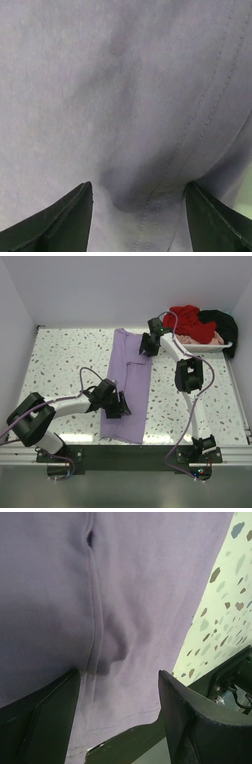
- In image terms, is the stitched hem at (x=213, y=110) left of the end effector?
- Nope
